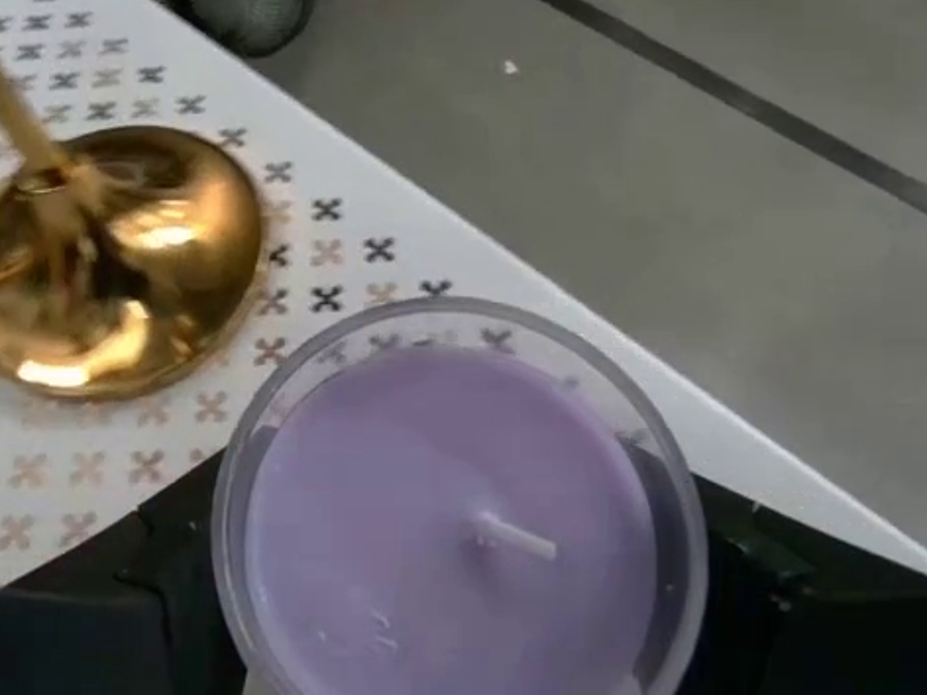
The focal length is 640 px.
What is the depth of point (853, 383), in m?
1.175
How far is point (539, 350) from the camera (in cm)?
8.2
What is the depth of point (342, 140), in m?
0.151
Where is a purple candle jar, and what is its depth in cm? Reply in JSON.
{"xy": [462, 548], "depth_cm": 7.1}
